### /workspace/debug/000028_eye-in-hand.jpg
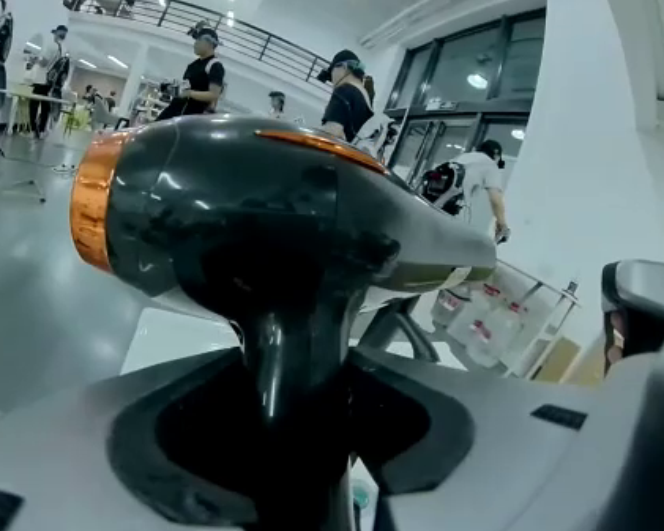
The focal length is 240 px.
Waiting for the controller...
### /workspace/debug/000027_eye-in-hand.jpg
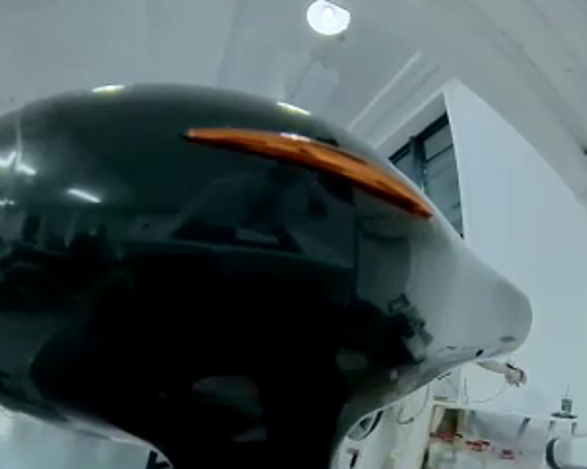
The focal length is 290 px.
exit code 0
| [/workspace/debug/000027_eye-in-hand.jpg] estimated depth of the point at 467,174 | 3.21 m |
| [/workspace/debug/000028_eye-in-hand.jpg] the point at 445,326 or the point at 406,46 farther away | The point at 406,46 |
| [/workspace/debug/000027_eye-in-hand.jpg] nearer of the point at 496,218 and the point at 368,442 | The point at 368,442 |
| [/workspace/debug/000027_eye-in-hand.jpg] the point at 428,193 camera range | 4.36 m |
